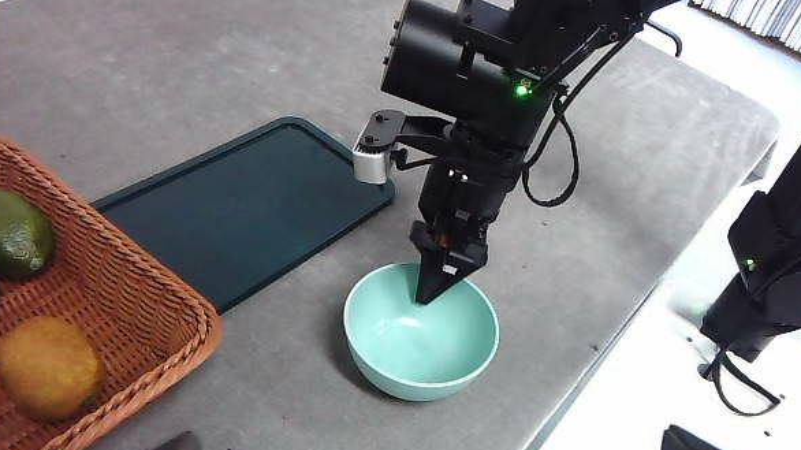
With pixel x growing to the right, is the gripper's x-coordinate smaller or larger than the green fruit at (15, 234)'s in the camera image? Answer: Larger
Sweeping a ruler's edge bottom-to-top across the picture, which object does it meet first, the green fruit at (15, 234) or the orange fruit at (44, 367)? Answer: The orange fruit
Should a planner that only sees the left half of the picture be able to grasp the green fruit at (15, 234)? Answer: Yes
